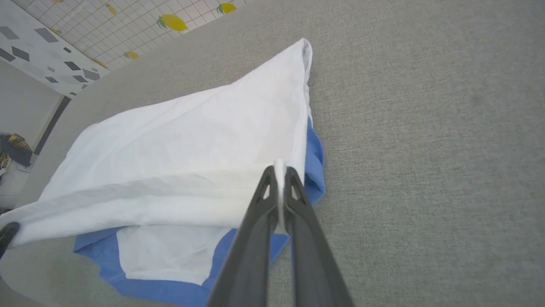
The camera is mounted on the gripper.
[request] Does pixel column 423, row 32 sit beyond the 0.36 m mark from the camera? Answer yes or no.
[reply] no
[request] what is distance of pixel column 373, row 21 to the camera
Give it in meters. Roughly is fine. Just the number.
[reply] 0.22
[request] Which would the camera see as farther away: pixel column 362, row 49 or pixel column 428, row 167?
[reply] pixel column 362, row 49
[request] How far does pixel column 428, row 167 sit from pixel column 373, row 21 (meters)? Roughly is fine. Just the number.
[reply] 0.17
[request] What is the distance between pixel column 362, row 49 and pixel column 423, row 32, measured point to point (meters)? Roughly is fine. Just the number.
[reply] 0.06
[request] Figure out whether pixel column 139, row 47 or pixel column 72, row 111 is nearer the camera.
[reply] pixel column 72, row 111
